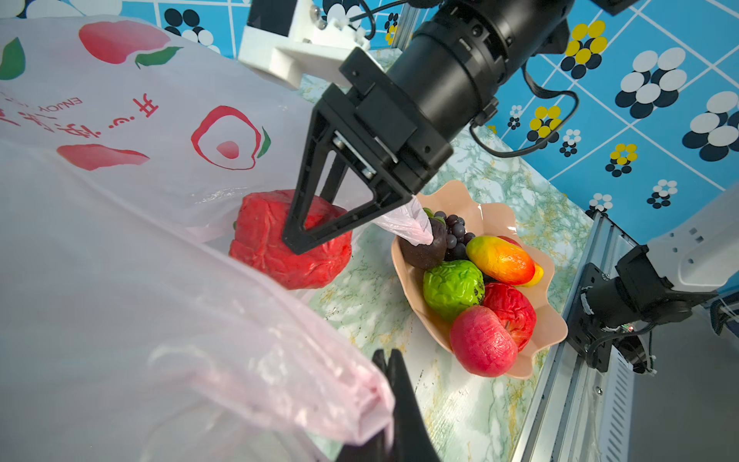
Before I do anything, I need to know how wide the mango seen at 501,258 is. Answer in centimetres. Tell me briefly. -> The width of the mango seen at 501,258 is 4.3 centimetres.
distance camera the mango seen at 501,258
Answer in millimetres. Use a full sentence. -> From the viewpoint of this photo, the mango seen at 501,258 is 301 millimetres away.
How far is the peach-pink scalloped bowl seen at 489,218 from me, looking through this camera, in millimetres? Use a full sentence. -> The camera sees the peach-pink scalloped bowl seen at 489,218 at a depth of 421 millimetres.
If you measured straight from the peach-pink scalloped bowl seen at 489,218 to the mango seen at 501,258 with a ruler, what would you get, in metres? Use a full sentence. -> The real-world distance between the peach-pink scalloped bowl seen at 489,218 and the mango seen at 501,258 is approximately 0.131 metres.
